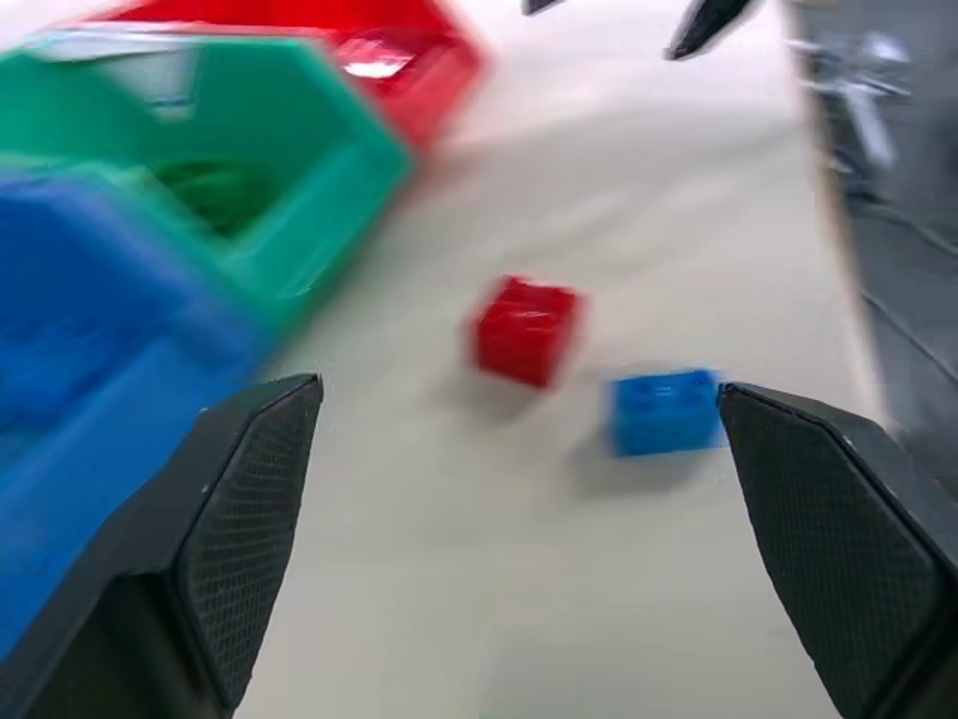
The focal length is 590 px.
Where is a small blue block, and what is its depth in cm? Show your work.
Pixel: (663, 412)
Endpoints: (660, 375), (668, 451)
Apparent size = √((668 - 660)² + (451 - 375)²) = 76 px
Real size ≈ 2.4 cm
Distance from the camera = focal length × real size / apparent size = 590 × 2.4 / 76 = 18.6 cm
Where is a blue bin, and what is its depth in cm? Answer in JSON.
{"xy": [105, 430], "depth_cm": 14.6}
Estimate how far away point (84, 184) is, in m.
0.162
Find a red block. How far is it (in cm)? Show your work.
Pixel: (524, 336)
Endpoints: (477, 316), (571, 343)
Apparent size = √((571 - 477)² + (343 - 316)²) = 98 px
Real size ≈ 3.3 cm
Distance from the camera = focal length × real size / apparent size = 590 × 3.3 / 98 = 19.9 cm
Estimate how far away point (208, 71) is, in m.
0.252
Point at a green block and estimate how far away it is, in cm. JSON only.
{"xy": [271, 232], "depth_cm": 20.0}
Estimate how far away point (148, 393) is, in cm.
15.5
